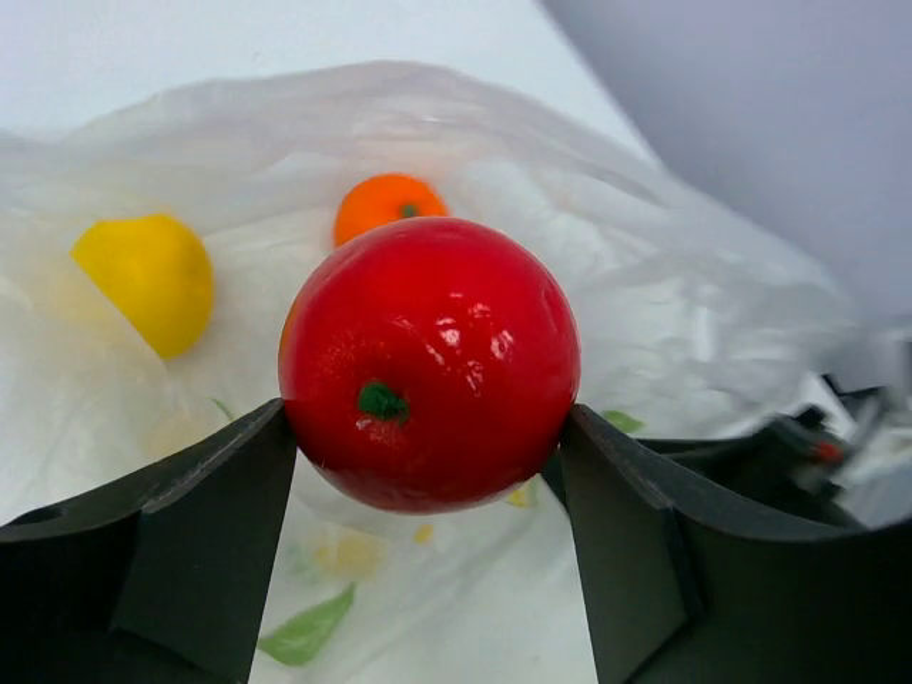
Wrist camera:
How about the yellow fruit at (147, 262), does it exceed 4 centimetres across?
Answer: Yes.
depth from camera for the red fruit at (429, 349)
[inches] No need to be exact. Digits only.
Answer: 4
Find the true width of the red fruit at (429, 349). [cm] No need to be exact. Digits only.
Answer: 7
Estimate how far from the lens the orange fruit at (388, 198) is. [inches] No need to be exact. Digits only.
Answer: 13
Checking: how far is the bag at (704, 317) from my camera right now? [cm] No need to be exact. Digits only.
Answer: 49
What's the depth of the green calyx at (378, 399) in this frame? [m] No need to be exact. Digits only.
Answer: 0.11
